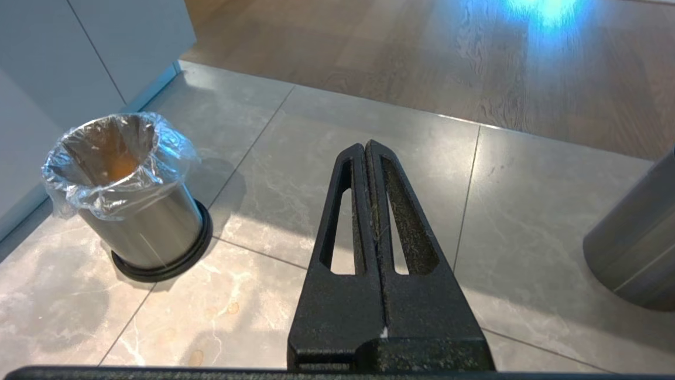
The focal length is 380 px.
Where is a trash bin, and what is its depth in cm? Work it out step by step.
Location: (119, 162)
Edge pixels: (70, 130), (205, 250)
Span in the image = sqrt((205 - 70)^2 + (250 - 130)^2) = 181 px
Real span: about 35.3 cm
Distance = focal length * real span / span in the image = 380 * 35.3 / 181 = 74.1 cm
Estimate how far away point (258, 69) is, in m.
1.26
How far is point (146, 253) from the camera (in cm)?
74.3
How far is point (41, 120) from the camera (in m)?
0.83
